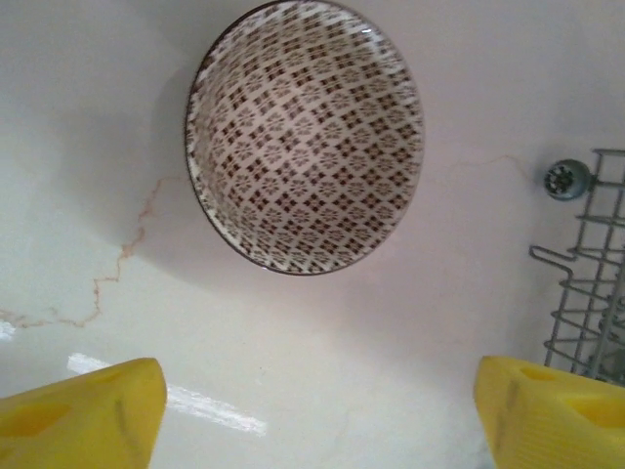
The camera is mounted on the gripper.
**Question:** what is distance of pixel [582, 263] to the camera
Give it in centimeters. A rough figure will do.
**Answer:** about 39 centimeters

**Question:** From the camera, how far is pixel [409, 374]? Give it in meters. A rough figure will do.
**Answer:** about 0.32 meters

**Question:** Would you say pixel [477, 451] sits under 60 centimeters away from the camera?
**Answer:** yes

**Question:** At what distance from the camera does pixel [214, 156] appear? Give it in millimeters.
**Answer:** about 186 millimeters

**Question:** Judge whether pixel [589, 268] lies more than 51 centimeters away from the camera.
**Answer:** no

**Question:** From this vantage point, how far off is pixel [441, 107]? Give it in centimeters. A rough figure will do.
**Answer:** about 27 centimeters

